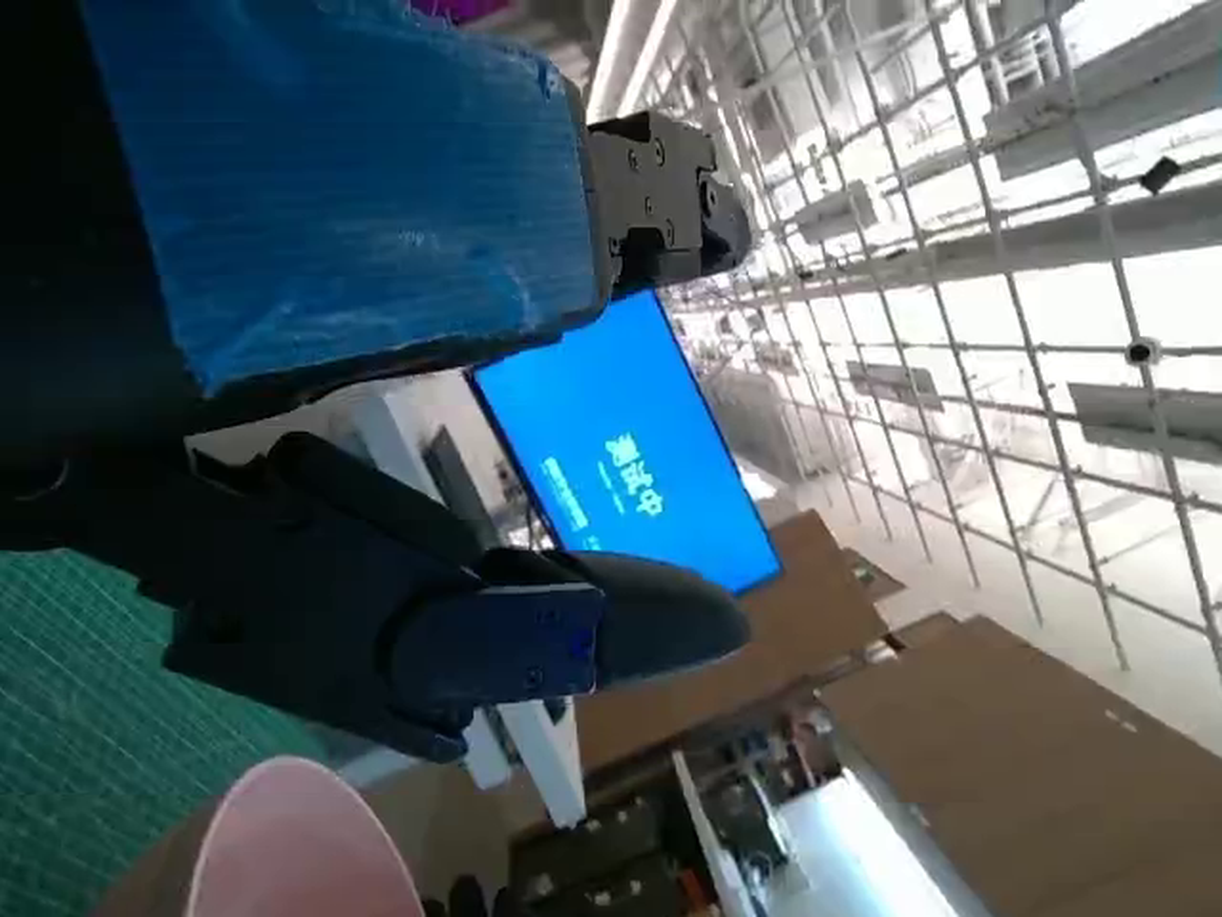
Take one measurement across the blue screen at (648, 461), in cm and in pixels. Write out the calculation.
True size ≈ 34.1 cm
Endpoints: (543, 513), (716, 428)
Size in the image = sqrt((716 - 543)^2 + (513 - 428)^2) = 193 px
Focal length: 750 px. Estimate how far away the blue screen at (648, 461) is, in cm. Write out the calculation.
Depth = focal length * true size / size in the image = 750 * 34.1 / 193 = 132.5 cm
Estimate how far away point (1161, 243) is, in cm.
238.6
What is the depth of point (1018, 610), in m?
4.10
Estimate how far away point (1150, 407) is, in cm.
283.4
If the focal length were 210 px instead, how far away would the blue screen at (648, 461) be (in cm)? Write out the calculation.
Depth = focal length * true size / size in the image = 210 * 34.1 / 193 = 37.1 cm
